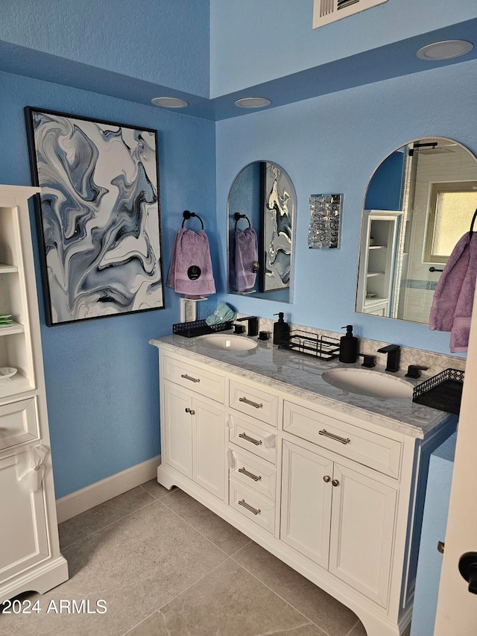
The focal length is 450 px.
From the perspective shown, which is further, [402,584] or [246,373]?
[246,373]

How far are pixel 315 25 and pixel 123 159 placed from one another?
1.16 metres

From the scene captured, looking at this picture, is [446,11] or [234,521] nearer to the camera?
[446,11]

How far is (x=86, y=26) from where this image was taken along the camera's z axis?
188 centimetres

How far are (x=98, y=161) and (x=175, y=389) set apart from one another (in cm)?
131

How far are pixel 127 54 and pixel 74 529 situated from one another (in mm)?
2404

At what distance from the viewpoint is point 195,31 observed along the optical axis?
2.25 meters

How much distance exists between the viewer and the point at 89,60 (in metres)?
1.91

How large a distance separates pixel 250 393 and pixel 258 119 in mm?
1579

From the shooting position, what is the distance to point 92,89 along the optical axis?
224cm

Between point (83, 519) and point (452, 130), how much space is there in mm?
2676

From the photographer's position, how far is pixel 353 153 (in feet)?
7.22

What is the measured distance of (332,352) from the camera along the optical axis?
2.30m

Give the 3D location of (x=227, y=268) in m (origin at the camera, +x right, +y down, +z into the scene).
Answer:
(-0.07, -0.32, 2.94)

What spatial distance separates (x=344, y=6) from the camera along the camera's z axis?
1.75 metres

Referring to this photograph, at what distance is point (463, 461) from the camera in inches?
29.6

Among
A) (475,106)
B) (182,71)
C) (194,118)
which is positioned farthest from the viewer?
(194,118)

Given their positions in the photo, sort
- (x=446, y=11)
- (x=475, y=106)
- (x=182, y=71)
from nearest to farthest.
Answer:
(x=446, y=11), (x=475, y=106), (x=182, y=71)

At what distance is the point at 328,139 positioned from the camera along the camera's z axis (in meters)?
2.29

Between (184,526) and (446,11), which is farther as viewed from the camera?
(184,526)

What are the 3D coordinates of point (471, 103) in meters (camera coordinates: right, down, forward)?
(0.94, -0.86, 1.80)

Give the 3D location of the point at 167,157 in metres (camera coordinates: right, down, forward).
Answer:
(-0.42, -0.95, 2.66)

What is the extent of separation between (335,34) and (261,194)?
982 millimetres
